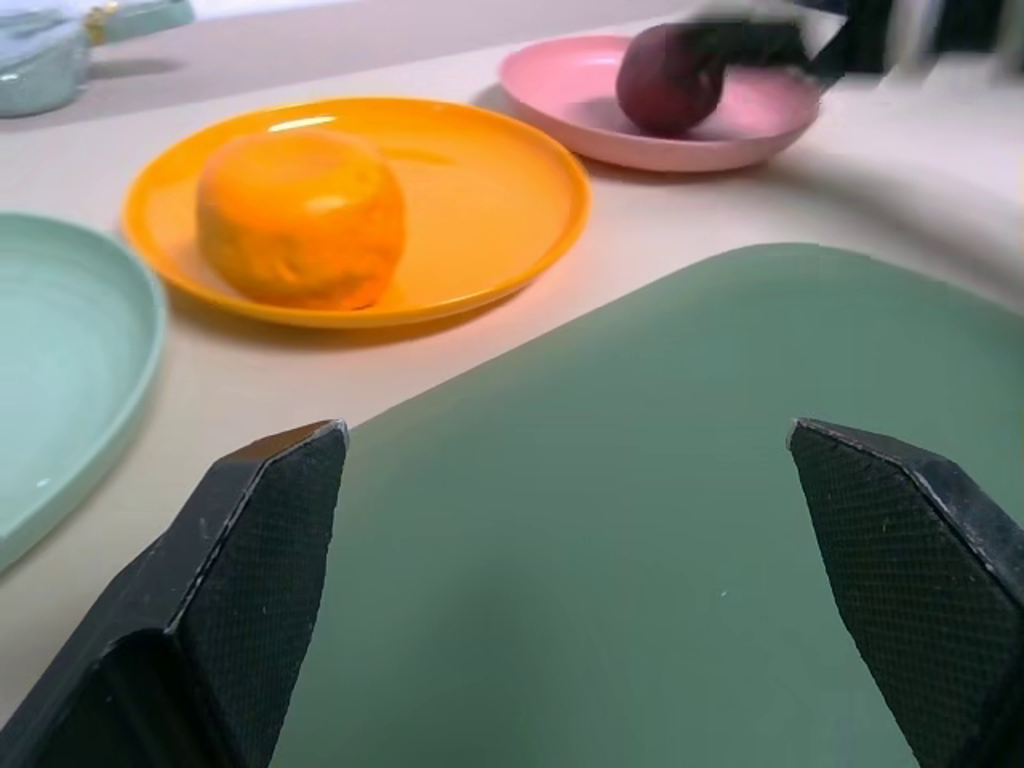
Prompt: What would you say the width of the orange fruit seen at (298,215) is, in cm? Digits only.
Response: 7.1

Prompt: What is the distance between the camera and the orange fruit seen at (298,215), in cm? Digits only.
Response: 20.8

